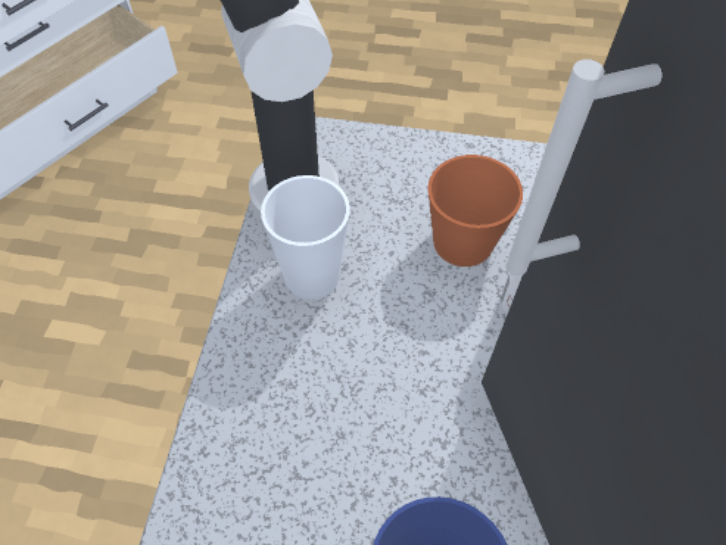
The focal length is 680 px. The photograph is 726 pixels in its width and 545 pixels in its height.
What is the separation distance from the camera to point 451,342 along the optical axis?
0.59 metres

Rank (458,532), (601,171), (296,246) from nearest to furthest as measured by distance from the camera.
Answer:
(601,171)
(458,532)
(296,246)

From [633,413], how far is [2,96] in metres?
1.90

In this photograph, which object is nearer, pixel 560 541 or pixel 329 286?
pixel 560 541

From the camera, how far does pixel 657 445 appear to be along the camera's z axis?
0.32m

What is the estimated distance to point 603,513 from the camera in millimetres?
396

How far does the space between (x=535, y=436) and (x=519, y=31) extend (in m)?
1.98

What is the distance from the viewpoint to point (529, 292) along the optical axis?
0.43m

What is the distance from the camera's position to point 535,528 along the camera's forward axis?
507 millimetres

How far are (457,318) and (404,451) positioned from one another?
131 millimetres

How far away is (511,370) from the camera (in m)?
0.49

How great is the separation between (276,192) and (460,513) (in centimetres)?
28.5

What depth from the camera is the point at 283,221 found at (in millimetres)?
586

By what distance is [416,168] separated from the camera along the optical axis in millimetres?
699

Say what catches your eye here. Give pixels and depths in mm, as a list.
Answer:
- cup (471, 202): 644 mm

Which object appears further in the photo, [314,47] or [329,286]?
[329,286]

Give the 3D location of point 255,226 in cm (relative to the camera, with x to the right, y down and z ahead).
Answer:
(-10.4, -4.5, 65.9)

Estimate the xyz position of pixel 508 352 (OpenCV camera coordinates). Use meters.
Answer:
(0.103, 0.057, 0.488)
